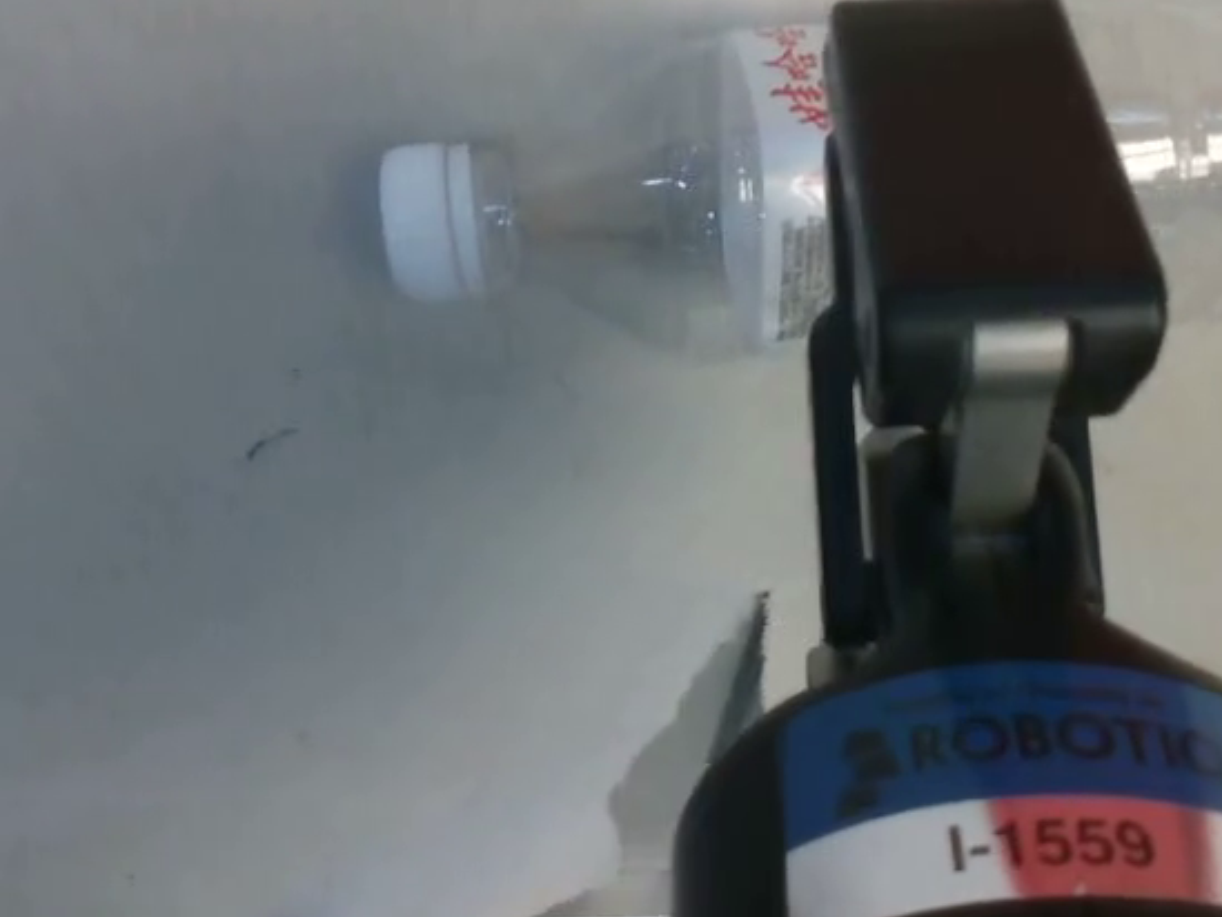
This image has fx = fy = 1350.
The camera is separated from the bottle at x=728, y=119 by 10.4 inches.
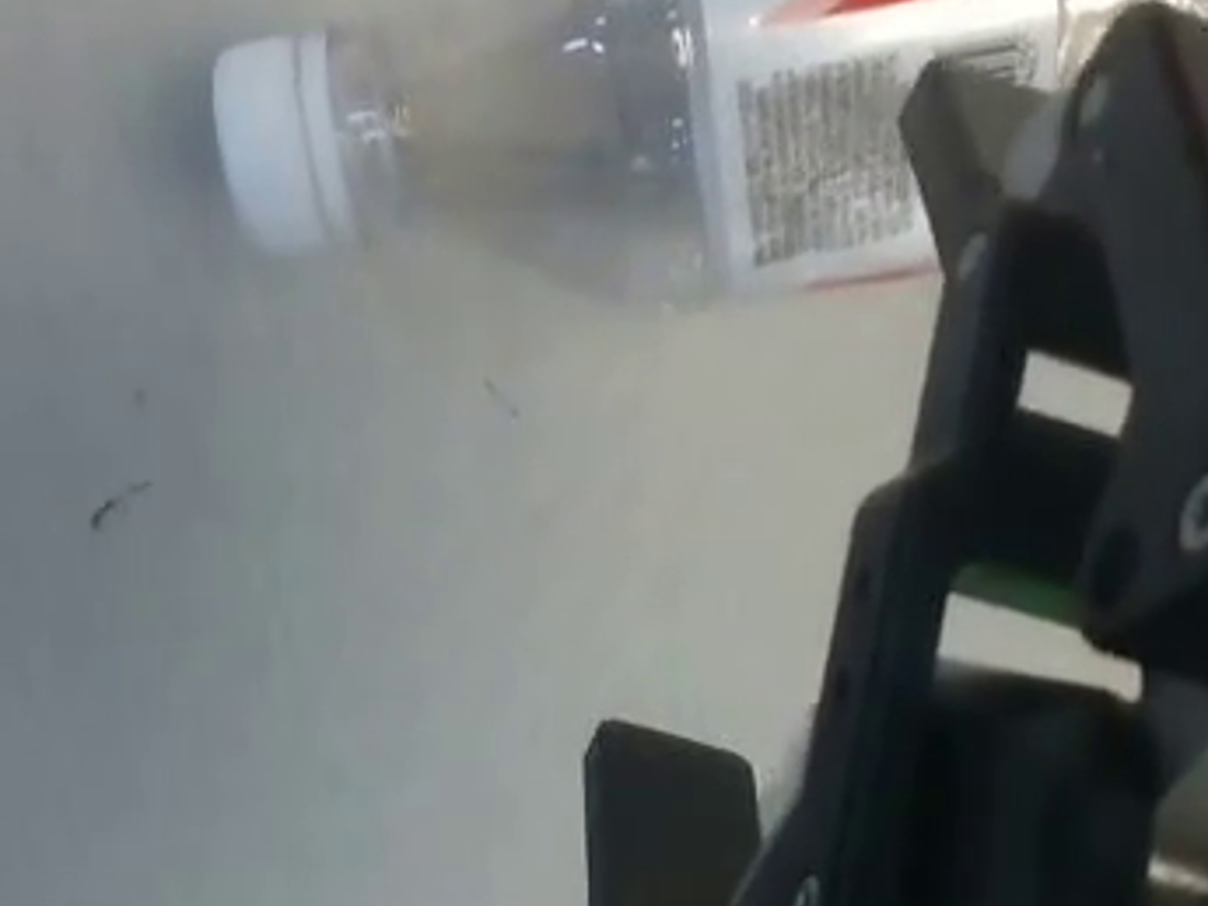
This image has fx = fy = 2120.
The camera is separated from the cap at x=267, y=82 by 12.7 inches.
